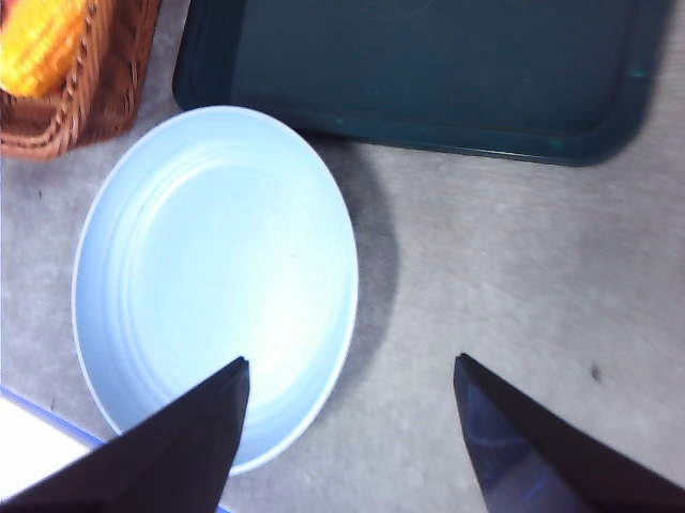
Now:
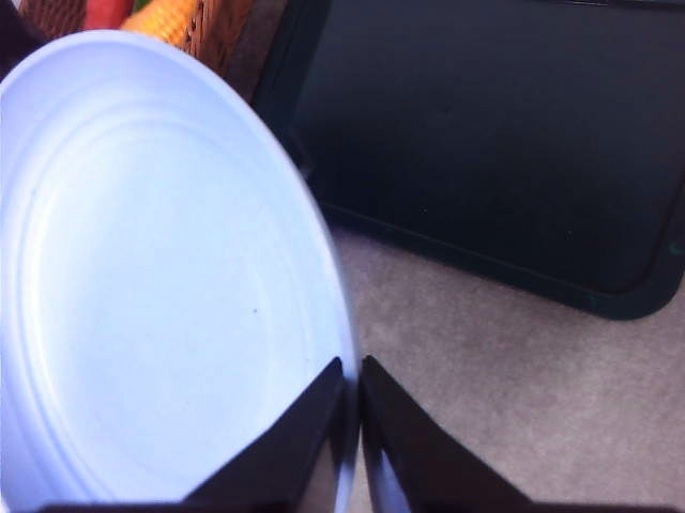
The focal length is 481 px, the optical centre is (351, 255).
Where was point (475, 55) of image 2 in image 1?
out of view
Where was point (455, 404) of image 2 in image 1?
[430, 288]
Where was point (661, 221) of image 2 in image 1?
[622, 52]
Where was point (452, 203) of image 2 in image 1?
[404, 82]
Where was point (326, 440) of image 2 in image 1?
on the gripper
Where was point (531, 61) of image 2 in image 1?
out of view
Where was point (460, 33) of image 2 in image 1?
out of view
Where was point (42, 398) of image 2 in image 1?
out of view
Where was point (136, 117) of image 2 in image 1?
out of view
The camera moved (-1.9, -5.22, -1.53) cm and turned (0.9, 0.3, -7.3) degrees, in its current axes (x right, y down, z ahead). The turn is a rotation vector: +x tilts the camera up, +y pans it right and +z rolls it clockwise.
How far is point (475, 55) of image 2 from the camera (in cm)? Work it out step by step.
In image 1: out of view, so can't triangulate
Depth ≈ 27.2 cm
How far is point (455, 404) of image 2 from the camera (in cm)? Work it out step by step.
In image 1: (430, 288)
Lens distortion: small
Corrected for the turn = (430, 288) rotated by (-0.9, -0.3, 7.3) degrees = (422, 305)
Disparity in y = 305 − 404 = -99 px
Pixels from centre = 305 − 255 = 50 px
Depth = (focal length × move down − pixels from centre × move ahead) / disparity = (481 × (-5.22) − 50 × (-1.53)) / (-99) = (-2510.82 − (-76.5)) / (-99) = -2434.32 / (-99) = 24.6 cm
